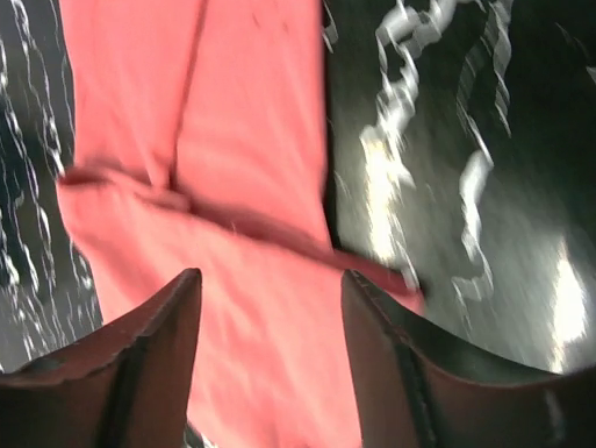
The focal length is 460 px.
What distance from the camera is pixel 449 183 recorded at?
22.5cm

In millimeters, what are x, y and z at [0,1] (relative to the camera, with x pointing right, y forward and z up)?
(-258, 376, 193)

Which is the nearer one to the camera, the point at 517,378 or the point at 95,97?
the point at 517,378

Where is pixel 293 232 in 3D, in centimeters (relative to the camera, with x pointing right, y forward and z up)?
(-0.3, 27.3, -0.5)

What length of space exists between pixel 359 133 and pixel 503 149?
0.231ft

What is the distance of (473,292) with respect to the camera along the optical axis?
9.30 inches

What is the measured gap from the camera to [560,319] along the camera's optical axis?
0.218 m

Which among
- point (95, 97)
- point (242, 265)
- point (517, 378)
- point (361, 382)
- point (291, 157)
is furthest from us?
point (95, 97)

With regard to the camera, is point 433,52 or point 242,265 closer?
point 433,52

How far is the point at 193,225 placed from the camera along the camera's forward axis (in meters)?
0.290

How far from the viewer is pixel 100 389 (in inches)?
2.50

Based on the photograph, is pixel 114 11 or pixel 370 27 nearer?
pixel 370 27

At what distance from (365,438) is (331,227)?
0.160 meters

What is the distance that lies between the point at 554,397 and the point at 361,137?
208mm

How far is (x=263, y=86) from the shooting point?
257mm

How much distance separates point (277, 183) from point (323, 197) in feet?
0.096

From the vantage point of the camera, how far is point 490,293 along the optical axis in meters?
0.232

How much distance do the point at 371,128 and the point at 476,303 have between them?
0.104 metres

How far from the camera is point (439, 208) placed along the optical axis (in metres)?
0.232

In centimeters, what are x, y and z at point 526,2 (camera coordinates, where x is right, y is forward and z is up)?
(9.3, 18.6, 9.0)

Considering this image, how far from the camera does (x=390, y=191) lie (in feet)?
0.797

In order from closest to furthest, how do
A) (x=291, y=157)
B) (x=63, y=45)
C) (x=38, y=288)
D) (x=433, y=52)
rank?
(x=433, y=52), (x=291, y=157), (x=63, y=45), (x=38, y=288)

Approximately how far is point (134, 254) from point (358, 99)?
19.6cm
